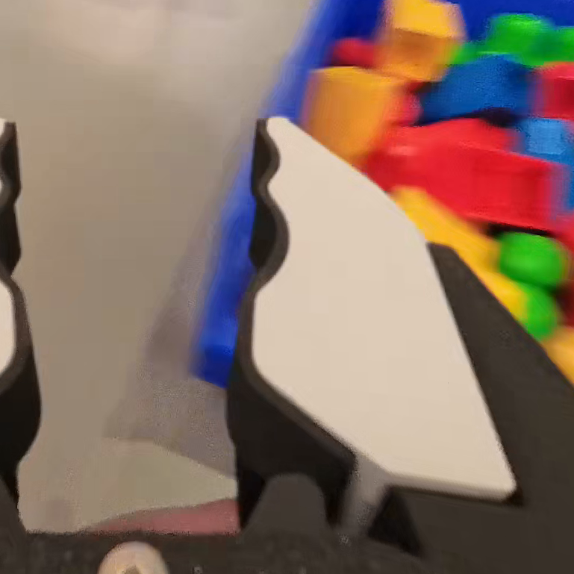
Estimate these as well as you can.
[request] what depth is the point at [254, 335] at
[reply] About 8.0 cm.
[request] Tell me whether the point at [166, 279] is closer to the camera than the point at [228, 177].
[reply] Yes.
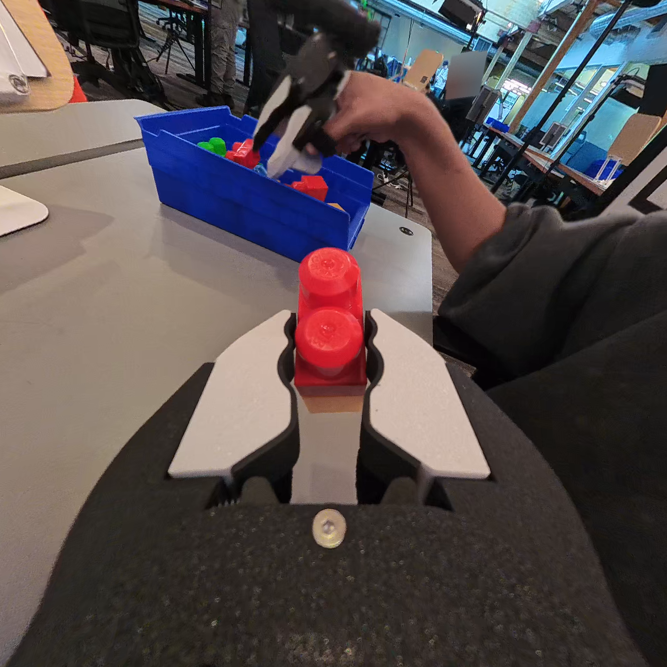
[request] what depth is the point at [540, 298] at
[reply] About 36.4 cm.
[request] Tell me whether the point at [295, 254] is closer to the camera than the point at [175, 274].
[reply] No.
